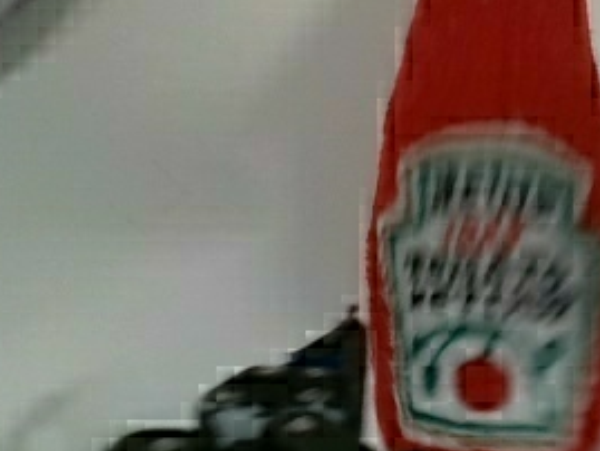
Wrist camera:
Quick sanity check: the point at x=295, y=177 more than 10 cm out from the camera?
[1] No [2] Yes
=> [2] Yes
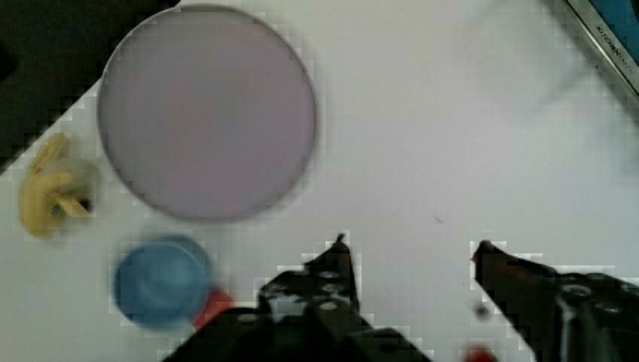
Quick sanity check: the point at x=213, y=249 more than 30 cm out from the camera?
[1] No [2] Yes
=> [2] Yes
